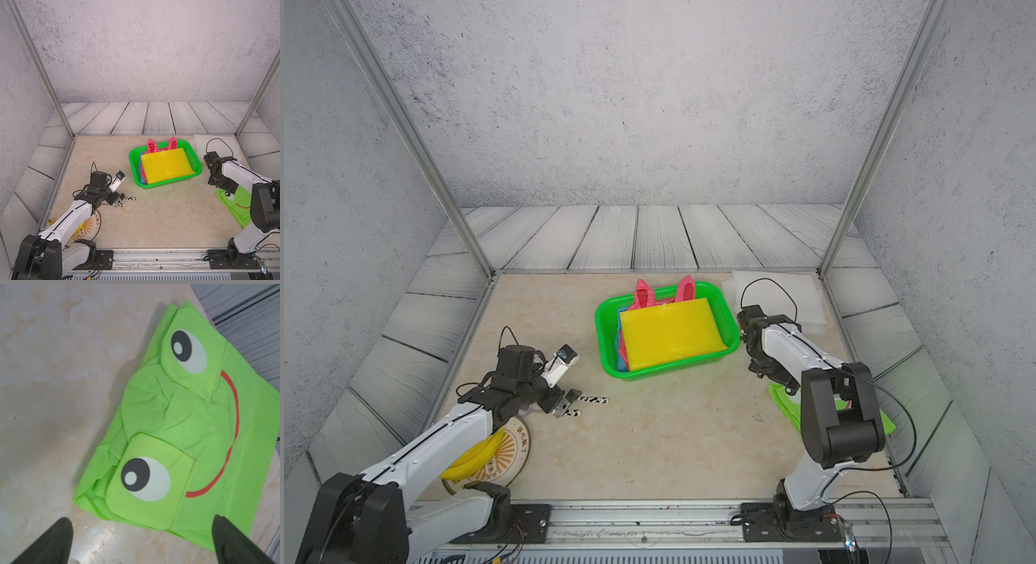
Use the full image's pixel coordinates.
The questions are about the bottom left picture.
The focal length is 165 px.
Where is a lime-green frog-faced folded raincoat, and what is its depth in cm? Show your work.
Pixel: (186, 422)
Opposite edges: (153, 529), (240, 354)
Apparent size = sqrt((240 - 153)^2 + (529 - 354)^2) = 195 px
Real size ≈ 23.0 cm
Distance from the camera = focal length * real size / apparent size = 165 * 23.0 / 195 = 19.5 cm
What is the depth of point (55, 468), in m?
0.149
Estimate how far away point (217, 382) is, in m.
0.204
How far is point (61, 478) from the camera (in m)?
0.151
